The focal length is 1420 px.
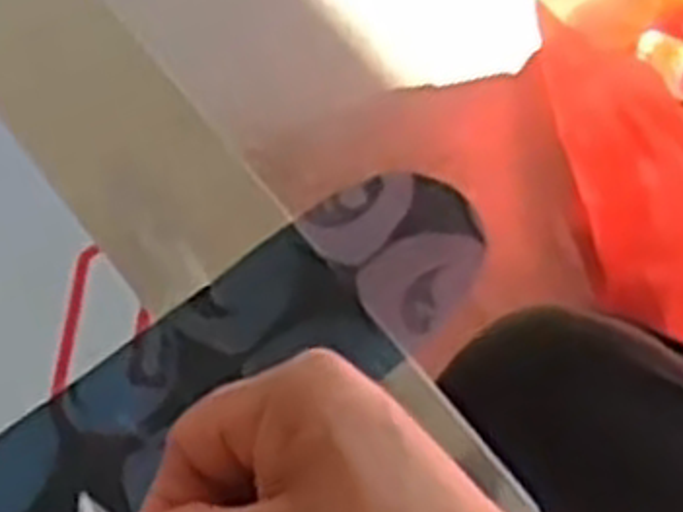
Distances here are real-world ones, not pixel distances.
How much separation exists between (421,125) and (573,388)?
1.690 ft

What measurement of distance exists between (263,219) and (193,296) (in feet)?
0.12

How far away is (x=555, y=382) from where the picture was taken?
20.12 inches

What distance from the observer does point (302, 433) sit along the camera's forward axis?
0.32 m

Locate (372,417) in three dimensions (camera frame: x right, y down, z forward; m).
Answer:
(0.007, 0.036, 0.318)

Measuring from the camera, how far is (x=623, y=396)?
1.626ft

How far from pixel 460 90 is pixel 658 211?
0.19m

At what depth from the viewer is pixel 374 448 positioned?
31.0 centimetres

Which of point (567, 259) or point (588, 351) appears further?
point (567, 259)

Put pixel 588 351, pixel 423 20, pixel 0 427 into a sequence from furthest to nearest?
pixel 423 20, pixel 588 351, pixel 0 427

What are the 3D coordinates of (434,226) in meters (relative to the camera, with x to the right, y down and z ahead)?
(0.031, -0.010, 0.475)

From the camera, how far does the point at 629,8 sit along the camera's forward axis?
37.17 inches

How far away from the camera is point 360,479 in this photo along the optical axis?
0.996 feet

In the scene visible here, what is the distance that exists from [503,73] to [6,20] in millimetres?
578

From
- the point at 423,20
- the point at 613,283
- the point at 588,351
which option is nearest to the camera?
the point at 588,351

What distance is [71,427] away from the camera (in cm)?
44.9

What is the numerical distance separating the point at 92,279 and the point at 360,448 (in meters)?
0.18

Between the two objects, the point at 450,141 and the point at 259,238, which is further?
the point at 450,141

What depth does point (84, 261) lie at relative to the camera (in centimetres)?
47.0

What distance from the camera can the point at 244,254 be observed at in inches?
18.59

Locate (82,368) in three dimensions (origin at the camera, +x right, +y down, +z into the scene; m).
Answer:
(-0.084, 0.036, 0.456)

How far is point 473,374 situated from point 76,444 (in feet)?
0.51

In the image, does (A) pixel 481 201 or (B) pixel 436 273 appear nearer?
(B) pixel 436 273
